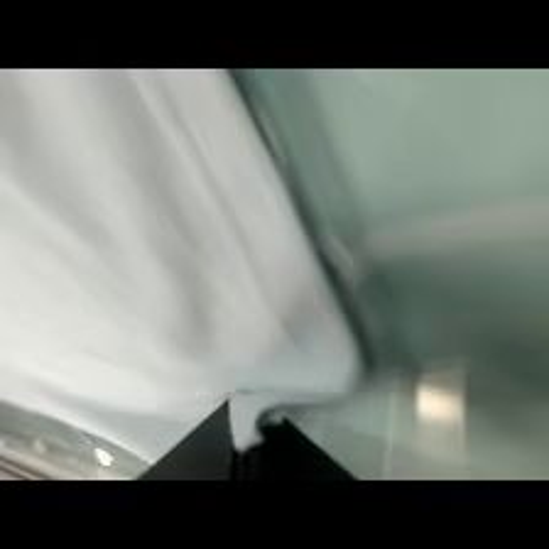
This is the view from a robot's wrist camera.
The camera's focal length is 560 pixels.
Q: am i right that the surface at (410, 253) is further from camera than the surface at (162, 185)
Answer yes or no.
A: no
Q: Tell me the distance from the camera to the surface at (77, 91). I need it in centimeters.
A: 14.9
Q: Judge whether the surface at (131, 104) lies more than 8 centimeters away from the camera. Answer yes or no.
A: yes
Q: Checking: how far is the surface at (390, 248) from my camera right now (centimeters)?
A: 13.6
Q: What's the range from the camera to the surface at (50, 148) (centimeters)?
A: 17.1
